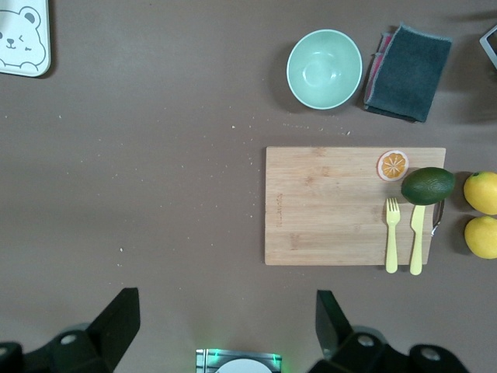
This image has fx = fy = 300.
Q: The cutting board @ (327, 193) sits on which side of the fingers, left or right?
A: Right.
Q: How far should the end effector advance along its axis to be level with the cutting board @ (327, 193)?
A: Around 0.402 m.
